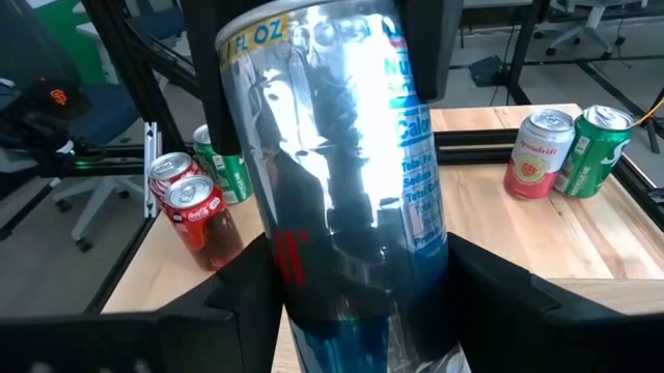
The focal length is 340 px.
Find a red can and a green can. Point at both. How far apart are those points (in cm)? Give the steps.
Red can: at (173, 166), depth ≈ 42.9 cm
Green can: at (603, 124), depth ≈ 42.9 cm
Difference in the image plane ≈ 55.5 cm
Depth difference = 42.9 - 42.9 = 0.0 cm
Straight-line distance = √(difference in the image plane² + depth difference²) = √(55.5² + 0.0²) = 55.5 cm
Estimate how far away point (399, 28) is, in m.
0.07
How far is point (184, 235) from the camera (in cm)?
39.3
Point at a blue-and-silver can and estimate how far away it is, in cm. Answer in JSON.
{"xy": [333, 120], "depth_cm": 7.0}
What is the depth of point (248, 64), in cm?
7.3
